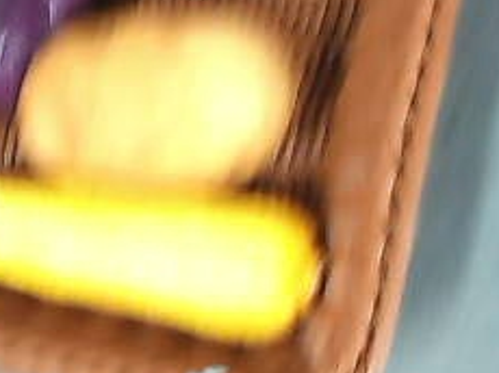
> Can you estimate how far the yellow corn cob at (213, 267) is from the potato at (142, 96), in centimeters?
That's roughly 6.0cm.
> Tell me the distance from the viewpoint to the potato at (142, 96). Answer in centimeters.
About 30.9cm from the camera.
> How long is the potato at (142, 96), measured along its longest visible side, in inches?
It comes to about 3.6in.
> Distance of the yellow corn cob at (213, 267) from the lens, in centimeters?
That's 31.9cm.
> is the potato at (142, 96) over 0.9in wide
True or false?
True
